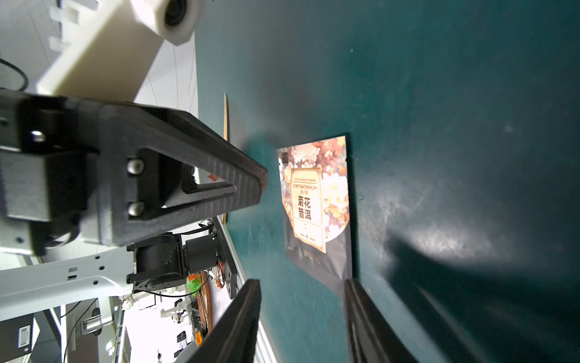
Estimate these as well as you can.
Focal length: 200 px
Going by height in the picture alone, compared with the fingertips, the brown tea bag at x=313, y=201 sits higher.
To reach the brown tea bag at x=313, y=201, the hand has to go right.
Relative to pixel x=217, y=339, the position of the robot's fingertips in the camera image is higher.
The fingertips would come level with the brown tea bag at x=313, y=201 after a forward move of 5.8cm.
